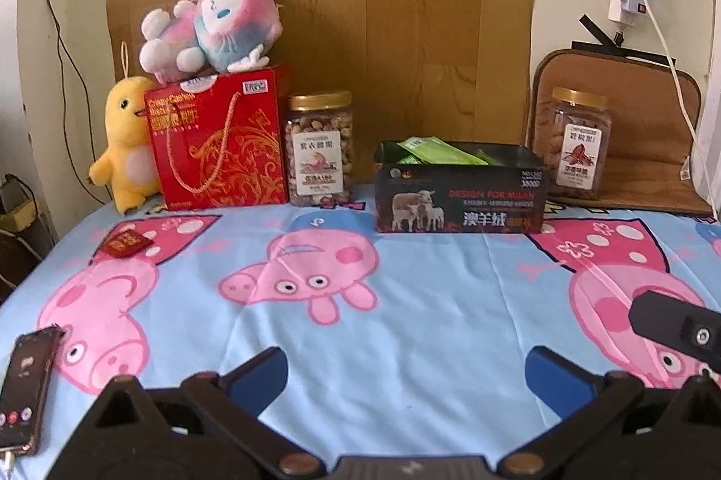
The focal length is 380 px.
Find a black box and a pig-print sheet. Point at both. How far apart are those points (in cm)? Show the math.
Black box: at (461, 202), depth ≈ 42.1 cm
Pig-print sheet: at (427, 279), depth ≈ 36.2 cm
Difference across the image ≈ 9.3 cm
Depth difference = 42.1 − 36.2 = 5.9 cm
Straight-line distance = √(difference across the image² + depth difference²) = √(9.3² + 5.9²) = 11.0 cm
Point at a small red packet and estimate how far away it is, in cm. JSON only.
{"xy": [127, 243], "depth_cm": 40.1}
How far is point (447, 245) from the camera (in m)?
0.416
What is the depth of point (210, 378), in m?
0.089
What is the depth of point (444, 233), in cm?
43.8
